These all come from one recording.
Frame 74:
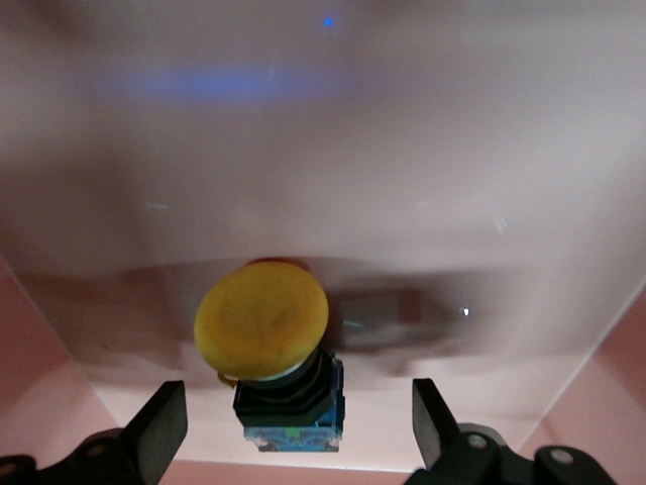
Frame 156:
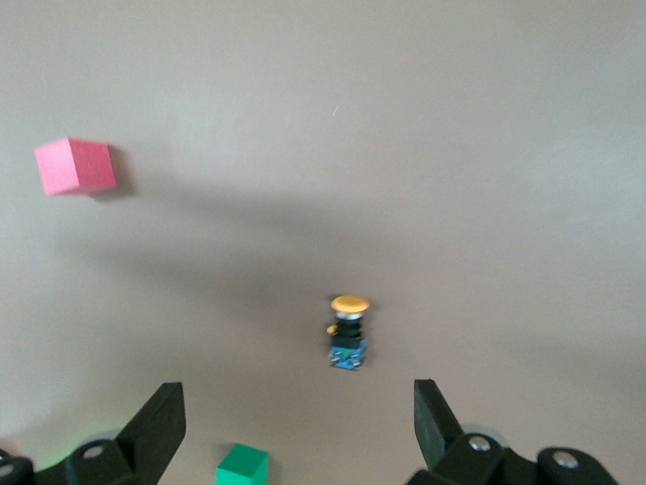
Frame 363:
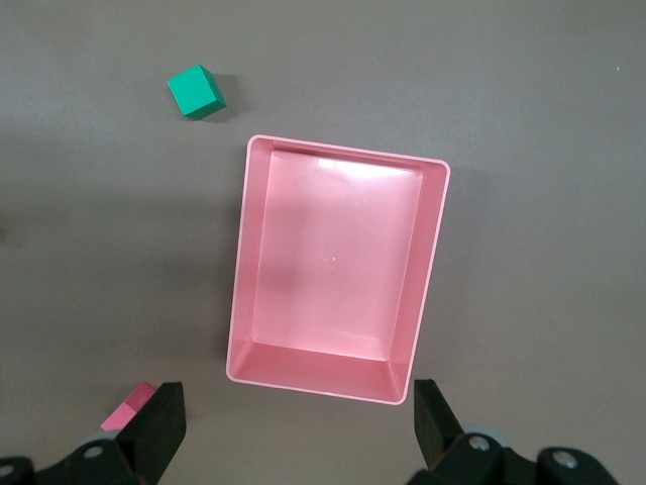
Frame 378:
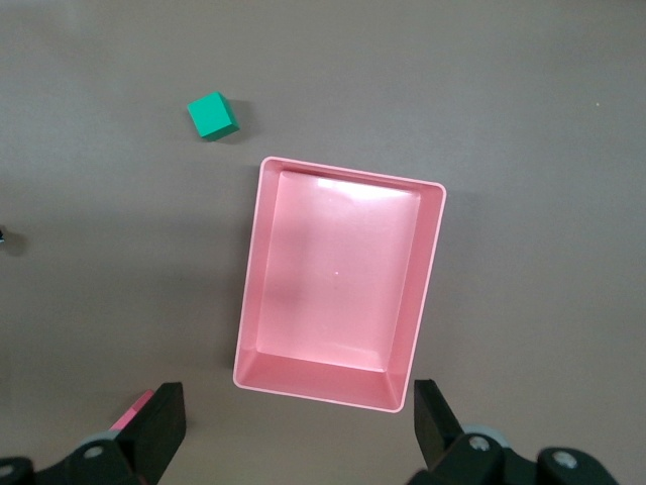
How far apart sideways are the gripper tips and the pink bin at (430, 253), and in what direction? 153 millimetres to the right
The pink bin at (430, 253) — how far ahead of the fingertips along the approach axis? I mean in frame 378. 356 millimetres
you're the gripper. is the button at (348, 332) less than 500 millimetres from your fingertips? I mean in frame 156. yes
